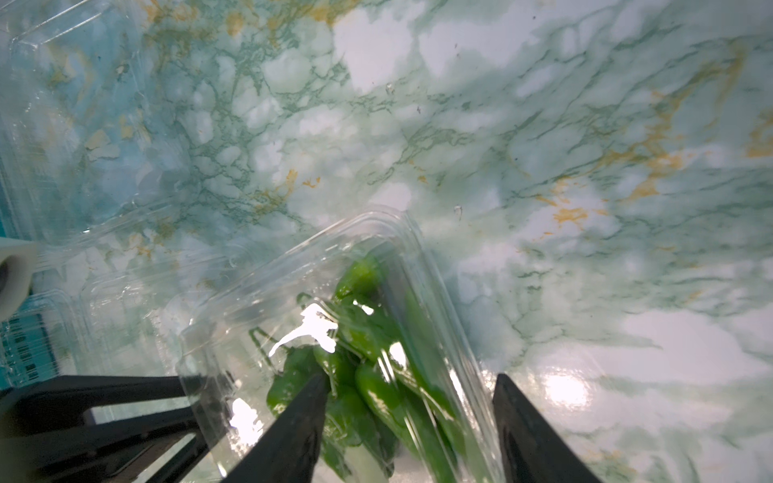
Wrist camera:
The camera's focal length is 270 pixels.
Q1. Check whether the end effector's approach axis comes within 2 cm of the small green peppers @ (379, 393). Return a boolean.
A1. false

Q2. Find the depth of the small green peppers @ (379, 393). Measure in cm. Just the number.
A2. 12.8

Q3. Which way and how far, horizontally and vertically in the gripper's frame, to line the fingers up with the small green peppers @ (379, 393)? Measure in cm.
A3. left 1.0 and down 3.1

